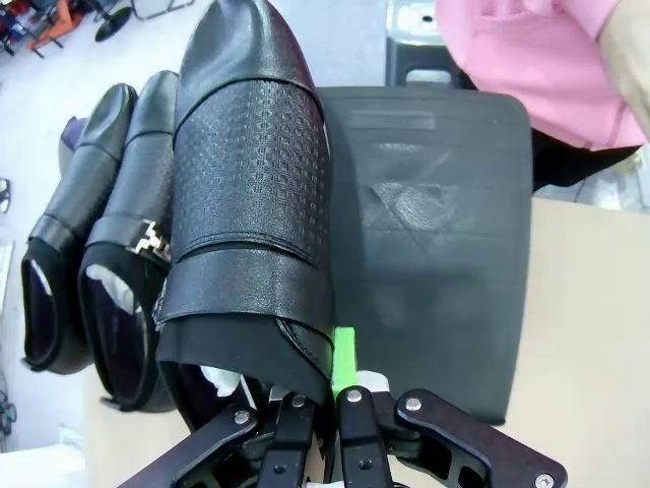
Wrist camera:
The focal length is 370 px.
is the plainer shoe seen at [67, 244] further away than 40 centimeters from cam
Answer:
No
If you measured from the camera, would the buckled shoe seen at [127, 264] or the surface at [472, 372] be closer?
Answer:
buckled shoe seen at [127, 264]
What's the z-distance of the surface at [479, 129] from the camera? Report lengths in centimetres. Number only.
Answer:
24.7
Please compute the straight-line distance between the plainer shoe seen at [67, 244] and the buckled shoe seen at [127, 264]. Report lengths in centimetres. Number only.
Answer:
8.9
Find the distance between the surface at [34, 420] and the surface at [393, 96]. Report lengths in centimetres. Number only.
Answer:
240.3
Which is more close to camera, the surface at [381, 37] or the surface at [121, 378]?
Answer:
surface at [121, 378]
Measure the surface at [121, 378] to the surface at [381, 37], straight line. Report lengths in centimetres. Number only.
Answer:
175.7
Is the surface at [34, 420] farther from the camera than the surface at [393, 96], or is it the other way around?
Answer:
surface at [34, 420]
